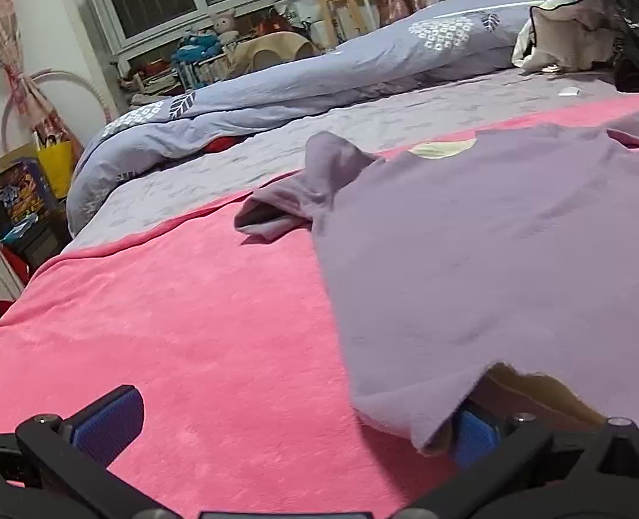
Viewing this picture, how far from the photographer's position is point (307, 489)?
0.544ft

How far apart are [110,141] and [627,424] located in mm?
1184

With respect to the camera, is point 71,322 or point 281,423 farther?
point 71,322

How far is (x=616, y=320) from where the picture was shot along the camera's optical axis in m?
0.192

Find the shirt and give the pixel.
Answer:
[522, 269]

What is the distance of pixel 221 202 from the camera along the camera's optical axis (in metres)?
0.615

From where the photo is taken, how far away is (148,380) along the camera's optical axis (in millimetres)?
264

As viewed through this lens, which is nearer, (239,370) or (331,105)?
(239,370)

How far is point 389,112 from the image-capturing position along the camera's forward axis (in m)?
0.915

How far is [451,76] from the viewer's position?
3.719 ft

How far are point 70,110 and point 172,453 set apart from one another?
257.8 cm

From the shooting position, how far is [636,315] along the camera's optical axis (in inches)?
7.45

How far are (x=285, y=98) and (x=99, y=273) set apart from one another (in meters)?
0.761

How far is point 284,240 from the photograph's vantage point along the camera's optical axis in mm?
421

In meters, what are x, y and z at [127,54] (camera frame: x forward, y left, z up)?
(2.729, 1.337, 1.498)

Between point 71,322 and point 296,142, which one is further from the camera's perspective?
point 296,142

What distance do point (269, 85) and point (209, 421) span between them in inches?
40.15

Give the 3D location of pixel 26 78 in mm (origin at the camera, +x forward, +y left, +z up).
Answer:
(1961, 1628, 1068)
